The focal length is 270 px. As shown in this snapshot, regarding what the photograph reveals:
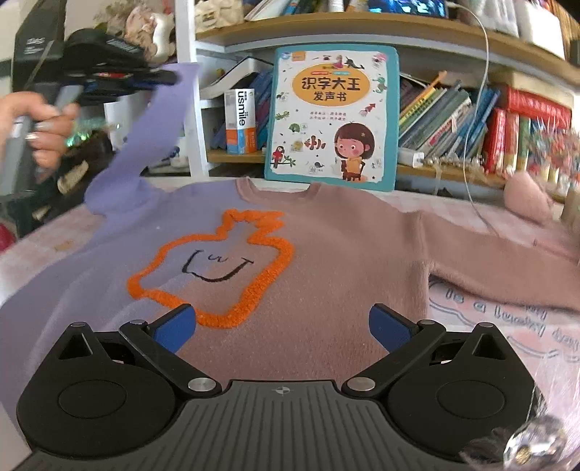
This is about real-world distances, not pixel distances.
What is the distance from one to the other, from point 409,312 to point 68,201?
0.645m

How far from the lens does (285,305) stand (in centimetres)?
19.3

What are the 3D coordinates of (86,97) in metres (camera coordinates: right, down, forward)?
(-0.176, -0.131, 0.171)

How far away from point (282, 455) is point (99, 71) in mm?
257

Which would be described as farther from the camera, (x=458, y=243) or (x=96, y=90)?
(x=458, y=243)

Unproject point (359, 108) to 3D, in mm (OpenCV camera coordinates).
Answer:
(136, -234, 421)

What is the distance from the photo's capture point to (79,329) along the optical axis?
6.8cm

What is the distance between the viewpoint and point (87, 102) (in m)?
0.180

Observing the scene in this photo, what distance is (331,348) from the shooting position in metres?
0.157

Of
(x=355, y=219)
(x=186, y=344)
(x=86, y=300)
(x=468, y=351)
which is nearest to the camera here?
(x=468, y=351)

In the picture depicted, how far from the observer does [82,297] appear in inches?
7.72

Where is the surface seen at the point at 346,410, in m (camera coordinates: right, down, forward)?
(0.014, 0.035, 0.047)

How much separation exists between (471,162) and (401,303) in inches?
16.25

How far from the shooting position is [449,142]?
43.8 cm

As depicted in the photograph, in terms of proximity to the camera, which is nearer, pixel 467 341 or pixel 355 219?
pixel 467 341

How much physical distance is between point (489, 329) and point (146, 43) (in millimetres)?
731

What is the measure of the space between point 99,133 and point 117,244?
442 mm

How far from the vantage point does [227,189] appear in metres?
0.412

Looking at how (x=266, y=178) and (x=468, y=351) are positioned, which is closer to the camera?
(x=468, y=351)

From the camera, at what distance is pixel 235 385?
0.056m

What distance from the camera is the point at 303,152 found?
471 millimetres

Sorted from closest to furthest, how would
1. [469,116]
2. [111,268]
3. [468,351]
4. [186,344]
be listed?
1. [468,351]
2. [186,344]
3. [111,268]
4. [469,116]

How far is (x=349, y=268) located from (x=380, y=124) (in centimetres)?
31.5
